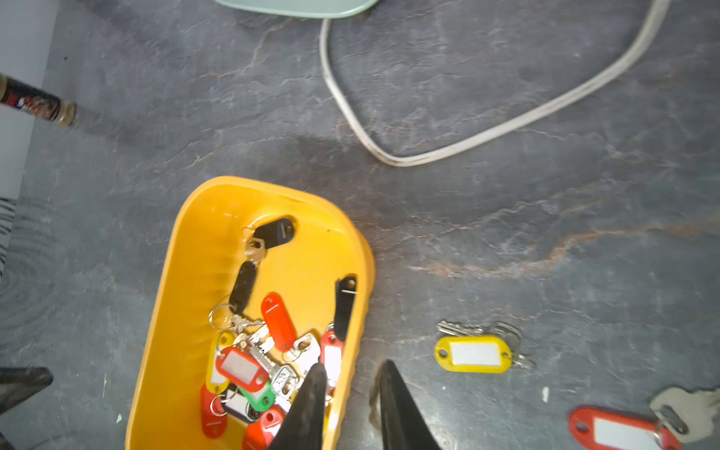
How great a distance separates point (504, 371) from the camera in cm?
17.0

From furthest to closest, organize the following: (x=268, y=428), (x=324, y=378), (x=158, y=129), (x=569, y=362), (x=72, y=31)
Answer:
(x=72, y=31)
(x=158, y=129)
(x=268, y=428)
(x=569, y=362)
(x=324, y=378)

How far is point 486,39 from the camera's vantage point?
0.194 m

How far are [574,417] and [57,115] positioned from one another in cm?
67.8

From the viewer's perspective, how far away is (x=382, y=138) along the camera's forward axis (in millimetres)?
215

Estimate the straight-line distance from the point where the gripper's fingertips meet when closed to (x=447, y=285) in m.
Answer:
0.115

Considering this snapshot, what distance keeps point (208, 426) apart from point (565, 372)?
30.0cm

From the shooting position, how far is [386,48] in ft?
0.727

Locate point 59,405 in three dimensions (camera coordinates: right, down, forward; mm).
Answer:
(-396, 229, 339)

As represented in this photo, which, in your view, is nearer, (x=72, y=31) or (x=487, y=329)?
(x=487, y=329)

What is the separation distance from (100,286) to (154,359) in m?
0.214

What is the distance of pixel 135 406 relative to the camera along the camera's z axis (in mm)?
198

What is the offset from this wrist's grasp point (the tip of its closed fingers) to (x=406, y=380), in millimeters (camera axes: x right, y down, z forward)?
(40, 60, 96)

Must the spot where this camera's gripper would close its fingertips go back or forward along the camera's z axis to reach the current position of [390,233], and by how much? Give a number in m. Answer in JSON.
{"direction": "forward", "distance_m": 0.110}

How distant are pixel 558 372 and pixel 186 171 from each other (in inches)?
14.99

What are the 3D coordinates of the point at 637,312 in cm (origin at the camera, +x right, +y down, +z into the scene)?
(17.0, 4.9, 15.0)

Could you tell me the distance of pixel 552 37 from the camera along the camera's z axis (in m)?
0.178

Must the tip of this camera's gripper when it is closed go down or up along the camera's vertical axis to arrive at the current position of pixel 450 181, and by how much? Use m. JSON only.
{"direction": "up", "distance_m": 0.081}

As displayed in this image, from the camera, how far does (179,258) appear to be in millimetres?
205

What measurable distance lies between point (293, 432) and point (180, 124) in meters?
0.351

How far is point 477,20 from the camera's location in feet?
0.646

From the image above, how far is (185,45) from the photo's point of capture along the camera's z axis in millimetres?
315

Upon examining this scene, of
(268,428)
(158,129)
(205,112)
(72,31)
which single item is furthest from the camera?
(72,31)

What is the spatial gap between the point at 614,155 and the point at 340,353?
9.03 inches

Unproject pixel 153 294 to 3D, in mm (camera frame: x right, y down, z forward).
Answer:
(-234, 77, 295)

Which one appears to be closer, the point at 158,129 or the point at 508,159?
the point at 508,159
